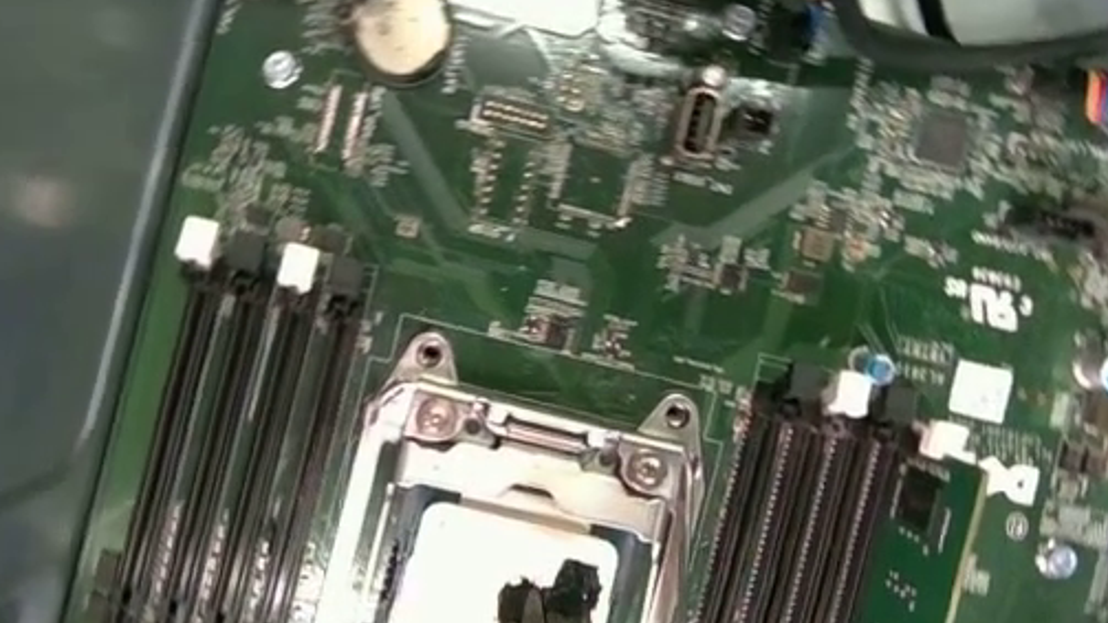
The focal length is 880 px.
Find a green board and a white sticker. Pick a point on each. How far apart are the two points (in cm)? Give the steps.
Green board: at (509, 197), depth ≈ 19.3 cm
White sticker: at (981, 395), depth ≈ 19.7 cm
Difference in the image plane ≈ 11.6 cm
Depth difference = 19.7 - 19.3 = 0.4 cm
Straight-line distance = √(difference in the image plane² + depth difference²) = √(11.6² + 0.4²) = 11.6 cm
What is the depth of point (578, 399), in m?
0.193
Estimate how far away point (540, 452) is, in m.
0.187
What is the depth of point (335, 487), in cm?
19.0
